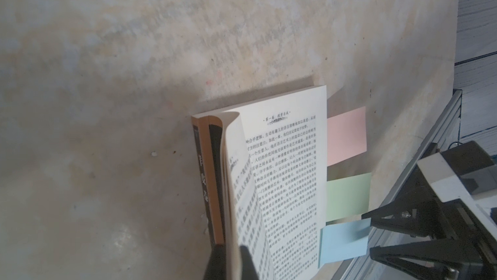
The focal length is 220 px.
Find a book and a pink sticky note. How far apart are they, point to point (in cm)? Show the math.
Book: pixel (260, 141), depth ≈ 17.7 cm
Pink sticky note: pixel (348, 124), depth ≈ 24.3 cm
Difference in the image plane ≈ 11.0 cm
Depth difference = 24.3 - 17.7 = 6.6 cm
Distance = √(difference in the image plane² + depth difference²) = √(11.0² + 6.6²) = 12.8 cm
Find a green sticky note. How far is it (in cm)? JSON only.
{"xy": [348, 191], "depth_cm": 25.2}
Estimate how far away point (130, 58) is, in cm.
12.9
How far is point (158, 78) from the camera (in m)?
0.140
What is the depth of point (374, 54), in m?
0.289
